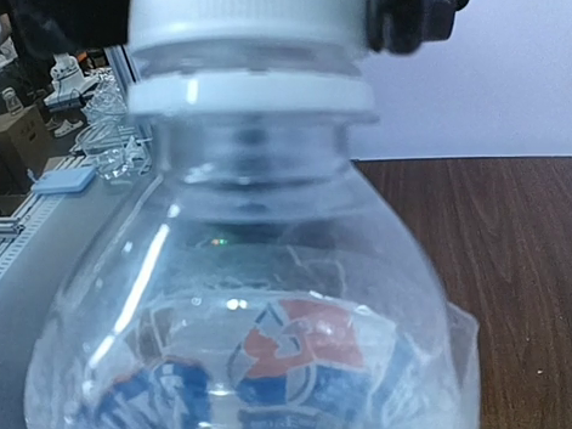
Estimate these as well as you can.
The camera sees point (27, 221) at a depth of 68 cm.
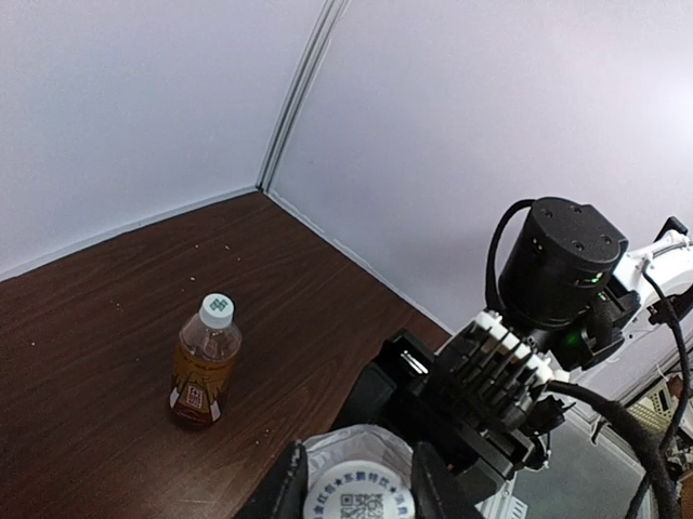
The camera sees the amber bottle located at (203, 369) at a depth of 32 cm.
